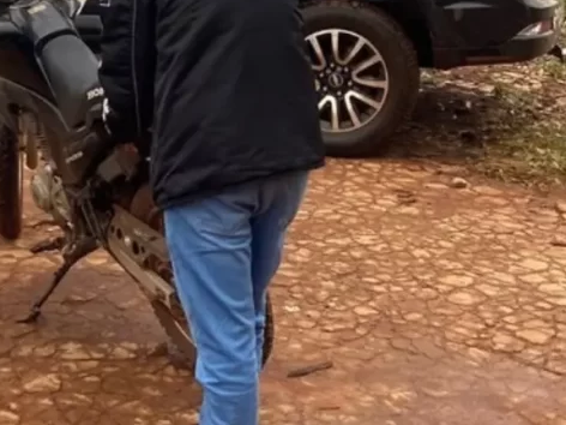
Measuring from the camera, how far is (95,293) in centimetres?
469

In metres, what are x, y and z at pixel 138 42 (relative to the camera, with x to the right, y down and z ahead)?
(-0.34, -0.41, 2.98)

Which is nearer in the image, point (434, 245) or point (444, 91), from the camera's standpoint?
point (434, 245)

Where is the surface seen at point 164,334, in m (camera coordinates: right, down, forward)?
(-0.41, 0.42, 4.35)

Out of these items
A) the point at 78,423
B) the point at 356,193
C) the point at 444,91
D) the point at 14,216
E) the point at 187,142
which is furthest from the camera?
the point at 444,91

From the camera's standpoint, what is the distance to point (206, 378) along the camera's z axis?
3.08 m

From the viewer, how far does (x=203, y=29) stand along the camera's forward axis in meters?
2.86

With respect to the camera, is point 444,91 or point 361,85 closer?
point 361,85

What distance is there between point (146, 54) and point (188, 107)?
0.65 feet

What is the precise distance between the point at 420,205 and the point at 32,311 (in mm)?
2180

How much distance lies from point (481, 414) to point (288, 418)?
60 cm

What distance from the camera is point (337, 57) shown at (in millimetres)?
6488

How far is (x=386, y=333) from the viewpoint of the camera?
4.52 meters

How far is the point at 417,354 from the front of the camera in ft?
14.3

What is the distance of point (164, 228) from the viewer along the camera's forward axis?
328 centimetres

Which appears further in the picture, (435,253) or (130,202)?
(435,253)

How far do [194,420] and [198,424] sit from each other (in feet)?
0.62

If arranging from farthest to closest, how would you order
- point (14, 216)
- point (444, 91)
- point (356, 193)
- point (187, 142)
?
point (444, 91) > point (356, 193) > point (14, 216) > point (187, 142)

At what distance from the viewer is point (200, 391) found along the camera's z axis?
13.1ft

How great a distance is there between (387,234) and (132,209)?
190 cm

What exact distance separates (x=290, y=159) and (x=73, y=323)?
175 cm

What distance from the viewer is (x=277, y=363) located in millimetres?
4236

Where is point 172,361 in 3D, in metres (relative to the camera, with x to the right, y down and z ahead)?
(-0.37, 0.49, 4.18)
